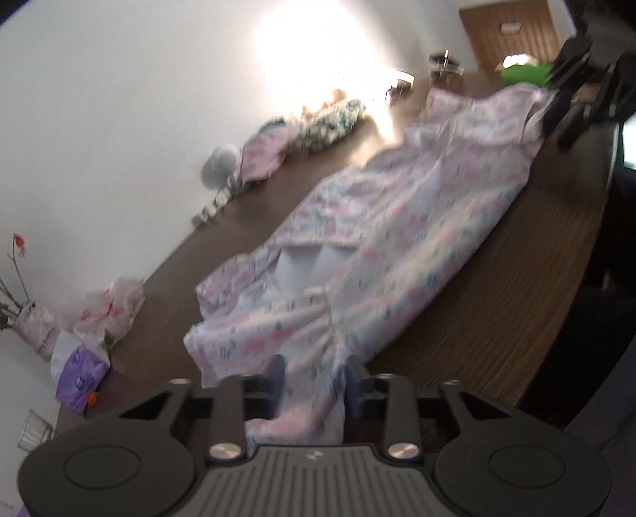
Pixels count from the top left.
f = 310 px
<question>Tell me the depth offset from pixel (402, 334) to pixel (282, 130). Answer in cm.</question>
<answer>Pixel (282, 130) is 50.9 centimeters farther back.</answer>
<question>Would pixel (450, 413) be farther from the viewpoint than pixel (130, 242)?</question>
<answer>Nope</answer>
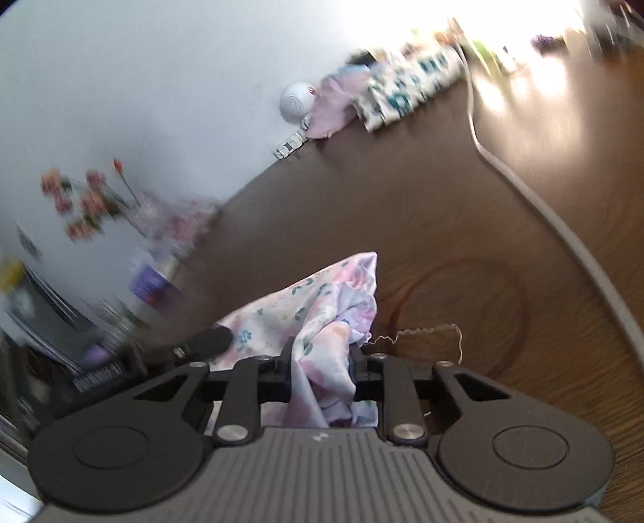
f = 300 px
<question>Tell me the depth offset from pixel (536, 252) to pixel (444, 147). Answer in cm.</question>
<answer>Pixel (444, 147) is 12.4 centimeters farther back.</answer>
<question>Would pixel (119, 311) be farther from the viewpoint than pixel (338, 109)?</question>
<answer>Yep</answer>
